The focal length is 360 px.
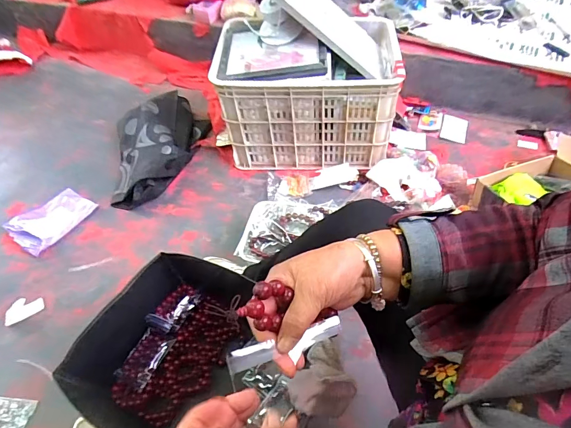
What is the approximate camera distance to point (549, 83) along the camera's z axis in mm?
1111

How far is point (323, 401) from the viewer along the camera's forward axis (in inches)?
21.54

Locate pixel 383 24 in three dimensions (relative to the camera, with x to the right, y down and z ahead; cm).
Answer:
(30.9, -57.7, 112.7)

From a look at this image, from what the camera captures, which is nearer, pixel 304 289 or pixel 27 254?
pixel 304 289

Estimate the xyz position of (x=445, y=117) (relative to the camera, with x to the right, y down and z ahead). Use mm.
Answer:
(578, -341, 1256)

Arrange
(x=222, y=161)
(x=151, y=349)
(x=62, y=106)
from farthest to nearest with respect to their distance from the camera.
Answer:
(x=62, y=106) → (x=222, y=161) → (x=151, y=349)

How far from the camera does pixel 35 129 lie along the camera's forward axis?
143.8 cm

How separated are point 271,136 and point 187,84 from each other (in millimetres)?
668

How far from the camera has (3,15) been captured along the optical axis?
2017 mm

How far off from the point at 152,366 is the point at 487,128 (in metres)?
1.27

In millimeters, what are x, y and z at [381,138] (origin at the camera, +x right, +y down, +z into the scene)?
(291, -222, 1060)

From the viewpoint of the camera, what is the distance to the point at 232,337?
2.633 feet

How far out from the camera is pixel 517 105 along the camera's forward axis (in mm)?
1182

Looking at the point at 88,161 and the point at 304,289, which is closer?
the point at 304,289

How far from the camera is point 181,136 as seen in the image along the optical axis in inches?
48.39

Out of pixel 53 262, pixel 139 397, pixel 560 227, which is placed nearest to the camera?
pixel 560 227

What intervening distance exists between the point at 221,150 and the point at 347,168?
1.421 ft

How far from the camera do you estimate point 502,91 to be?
1181 mm

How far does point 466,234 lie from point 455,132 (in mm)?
1052

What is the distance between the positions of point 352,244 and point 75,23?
183.7 centimetres

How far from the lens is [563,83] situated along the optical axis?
43.21 inches

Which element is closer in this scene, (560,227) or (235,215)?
(560,227)

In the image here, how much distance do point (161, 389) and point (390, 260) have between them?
0.63 metres
